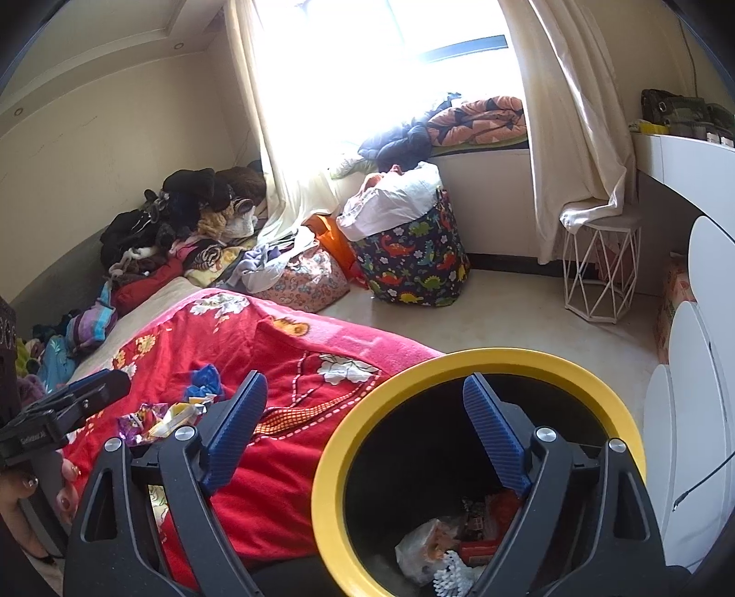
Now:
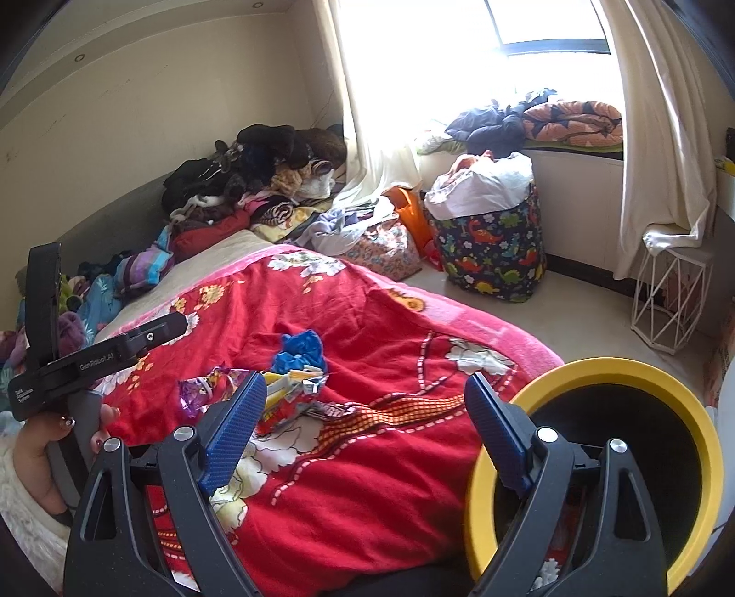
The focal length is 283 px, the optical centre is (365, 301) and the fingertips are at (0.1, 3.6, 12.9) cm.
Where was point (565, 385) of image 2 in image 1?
[421, 383]
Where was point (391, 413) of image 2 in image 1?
[268, 425]
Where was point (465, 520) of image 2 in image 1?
[310, 507]
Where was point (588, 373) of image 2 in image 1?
[447, 368]
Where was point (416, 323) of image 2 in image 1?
[294, 345]
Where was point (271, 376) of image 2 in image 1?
[181, 405]
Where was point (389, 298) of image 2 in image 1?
[271, 328]
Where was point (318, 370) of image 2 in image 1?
[213, 396]
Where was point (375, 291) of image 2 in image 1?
[261, 323]
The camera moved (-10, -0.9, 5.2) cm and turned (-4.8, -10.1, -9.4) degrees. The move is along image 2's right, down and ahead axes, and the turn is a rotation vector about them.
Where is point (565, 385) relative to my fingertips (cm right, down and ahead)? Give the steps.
Match in image 1: (421, 383)
Lens distortion: too large to triangulate
Depth by eye: about 21.0 cm
Right of the camera: about 18.9 cm
Down from the camera: about 8.0 cm
From the fingertips = (right, down, depth) - fingertips = (18.9, 8.0, 21.0) - (0.1, 3.6, 12.9) = (18.8, 4.4, 8.1) cm
Between the fingers? no
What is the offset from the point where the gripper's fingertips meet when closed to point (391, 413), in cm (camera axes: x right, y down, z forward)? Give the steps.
Match in image 1: (268, 425)
Lens distortion: too large to triangulate
Depth by eye: about 25.6 cm
Right of the camera: about 2.5 cm
Down from the camera: about 10.8 cm
From the fingertips = (right, down, depth) - fingertips = (2.5, 10.8, 25.6) - (0.1, 3.6, 12.9) = (2.4, 7.2, 12.7) cm
Between the fingers? no
